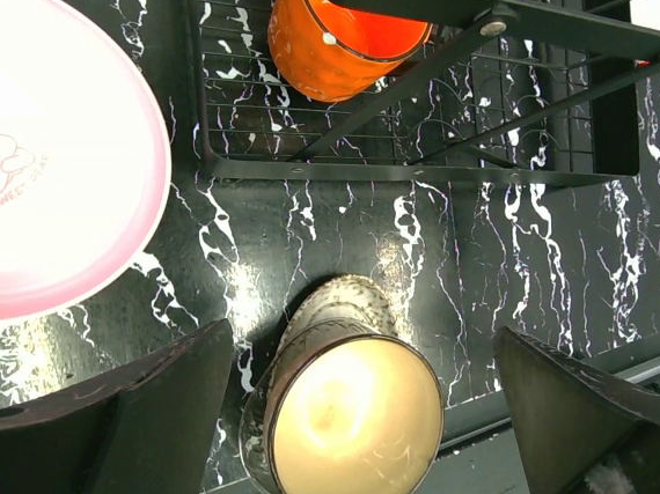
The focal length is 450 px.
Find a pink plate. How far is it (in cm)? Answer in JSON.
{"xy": [83, 132], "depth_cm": 28.6}
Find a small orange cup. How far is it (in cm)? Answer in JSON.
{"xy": [332, 51], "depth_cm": 26.9}
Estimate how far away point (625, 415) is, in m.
0.076
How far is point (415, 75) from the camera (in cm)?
17.5
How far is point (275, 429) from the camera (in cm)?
27.2
